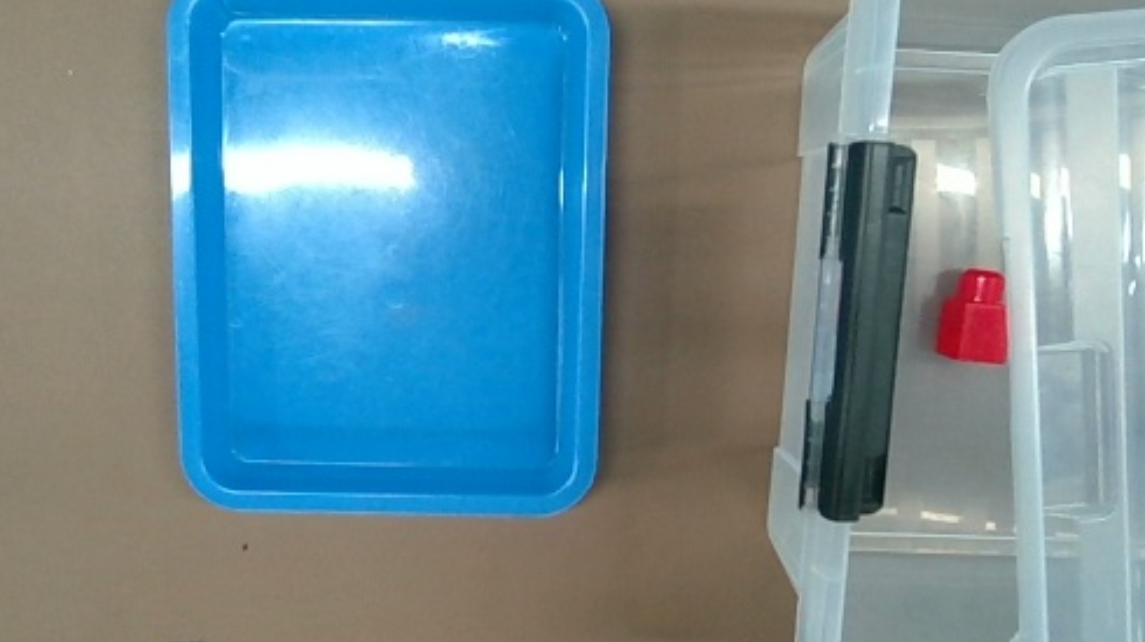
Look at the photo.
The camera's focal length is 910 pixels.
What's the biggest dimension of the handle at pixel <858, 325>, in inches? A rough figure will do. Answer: Approx. 7in.
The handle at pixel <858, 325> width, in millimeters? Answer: Approx. 39mm.
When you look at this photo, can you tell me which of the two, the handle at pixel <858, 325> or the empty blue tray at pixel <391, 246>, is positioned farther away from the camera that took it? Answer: The empty blue tray.
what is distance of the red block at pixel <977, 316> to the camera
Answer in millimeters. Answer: Approx. 552mm.
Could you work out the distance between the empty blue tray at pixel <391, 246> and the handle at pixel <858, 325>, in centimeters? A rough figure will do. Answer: Approx. 30cm.
